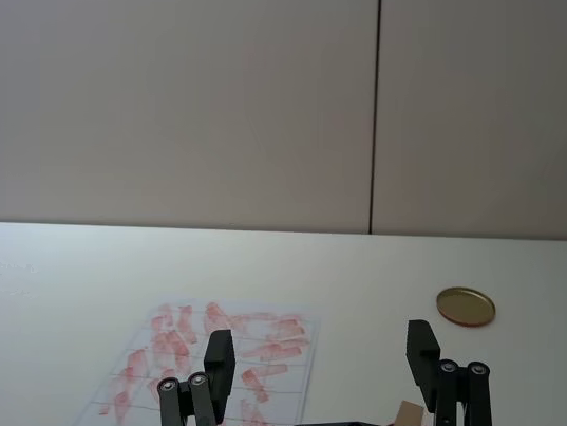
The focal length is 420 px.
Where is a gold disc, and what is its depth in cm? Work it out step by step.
Position in the image: (466, 307)
Endpoints: (437, 297), (494, 316)
Apparent size = √((494 − 437)² + (316 − 297)²) = 60 px
True size ≈ 6.5 cm
Distance = focal length × true size / apparent size = 420 × 6.5 / 60 = 45.5 cm
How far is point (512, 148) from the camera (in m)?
0.539
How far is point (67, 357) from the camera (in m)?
0.436
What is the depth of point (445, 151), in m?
0.555
